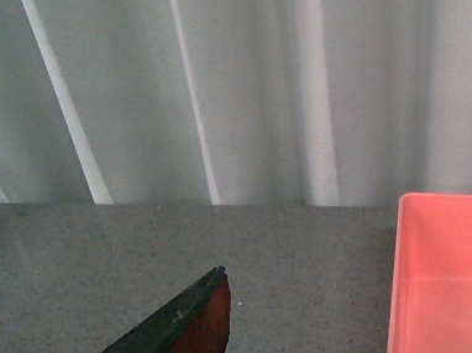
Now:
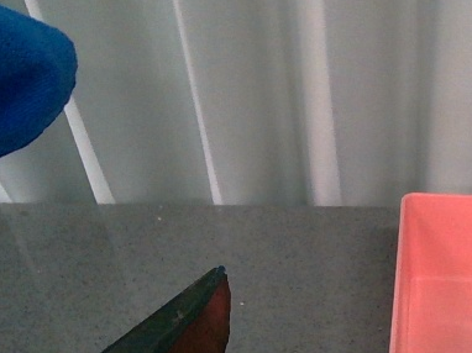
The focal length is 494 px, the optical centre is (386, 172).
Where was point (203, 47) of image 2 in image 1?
[201, 47]
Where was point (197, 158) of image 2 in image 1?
[195, 158]
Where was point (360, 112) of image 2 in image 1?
[358, 112]
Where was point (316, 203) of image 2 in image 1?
[315, 202]
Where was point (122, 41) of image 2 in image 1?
[120, 41]
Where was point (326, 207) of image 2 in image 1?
[325, 207]
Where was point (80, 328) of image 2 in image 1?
[78, 329]
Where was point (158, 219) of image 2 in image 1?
[156, 219]
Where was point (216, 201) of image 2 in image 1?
[214, 201]
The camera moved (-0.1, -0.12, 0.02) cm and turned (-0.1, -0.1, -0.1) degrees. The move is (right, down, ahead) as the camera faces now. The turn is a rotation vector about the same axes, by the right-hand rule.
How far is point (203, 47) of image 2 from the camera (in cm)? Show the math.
Same point in image 1: (201, 47)
Lens distortion: small
Corrected for the turn = (201, 47) rotated by (0.1, 0.1, 0.1) degrees = (202, 46)
Disparity in x = 202 − 203 = -1 px, too small to triangulate
Depth ≈ 56.1 cm
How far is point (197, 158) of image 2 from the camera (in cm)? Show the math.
Same point in image 1: (195, 158)
Lens distortion: small
Corrected for the turn = (195, 158) rotated by (0.1, 0.1, 0.1) degrees = (196, 157)
Disparity in x = 196 − 197 = -1 px, too small to triangulate
Depth ≈ 66.0 cm
